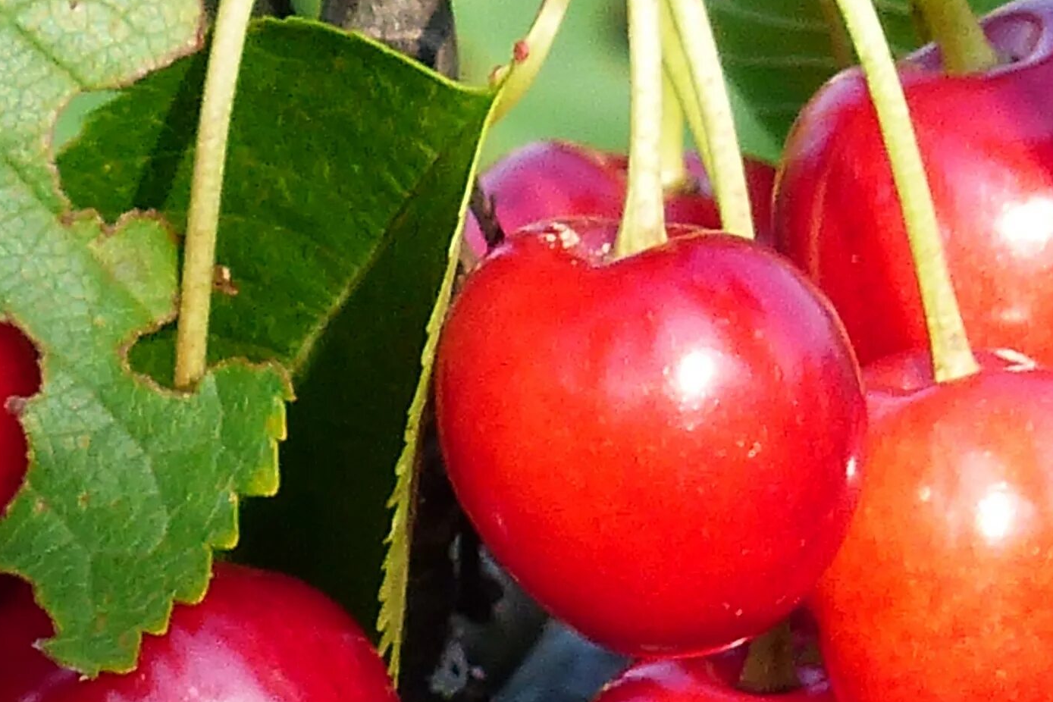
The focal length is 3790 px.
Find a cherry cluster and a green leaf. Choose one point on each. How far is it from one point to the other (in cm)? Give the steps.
Cherry cluster: at (845, 521), depth ≈ 17.8 cm
Green leaf: at (311, 259), depth ≈ 18.3 cm
Difference in the image plane ≈ 2.8 cm
Depth difference = 18.3 - 17.8 = 0.5 cm
Distance = √(difference in the image plane² + depth difference²) = √(2.8² + 0.5²) = 2.8 cm
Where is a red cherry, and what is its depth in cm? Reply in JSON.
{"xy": [1052, 211], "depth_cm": 18.9}
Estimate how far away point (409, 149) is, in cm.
17.9
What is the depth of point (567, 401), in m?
0.17
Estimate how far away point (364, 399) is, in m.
0.18
